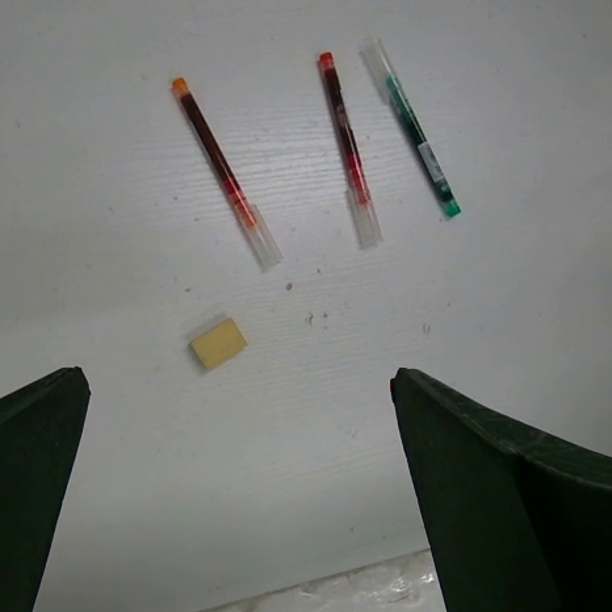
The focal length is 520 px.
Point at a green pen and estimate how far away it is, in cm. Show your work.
Location: (374, 53)
Opposite edges: (368, 42), (455, 216)
Size in pixels = sqrt((455 - 368)^2 + (216 - 42)^2) = 195 px
True size: about 14.4 cm
Distance from the camera = focal length * true size / size in pixels = 520 * 14.4 / 195 = 38.4 cm
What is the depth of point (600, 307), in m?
0.409
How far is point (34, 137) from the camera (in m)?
0.332
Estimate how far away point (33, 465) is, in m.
0.115
